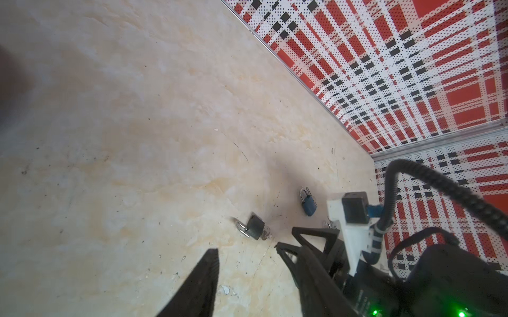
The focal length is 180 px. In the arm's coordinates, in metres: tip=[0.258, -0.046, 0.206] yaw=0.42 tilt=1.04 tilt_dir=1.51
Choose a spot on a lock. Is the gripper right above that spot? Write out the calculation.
Lock: at (255, 226)
Where the gripper would land: (162, 248)
Offset right in the picture ≈ 0.150 m
Offset up in the picture ≈ 0.031 m
Picture right, in the arm's axes = (cos(yaw), sin(yaw)) = (cos(0.42), sin(0.42)) = (0.913, 0.408)
Picture up, in the arm's axes = (-sin(yaw), cos(yaw)) = (-0.408, 0.913)
Move = offset right × picture right + offset up × picture up = 0.150 × (0.913, 0.408) + 0.031 × (-0.408, 0.913) = (0.124, 0.090) m
Goal = tip + move = (0.258, -0.046) + (0.124, 0.090) = (0.382, 0.044) m
Distance to move = √(0.124² + 0.090²) = 0.153 m
Lined up (within 0.02 m)? 0.153 ≥ 0.02, so no
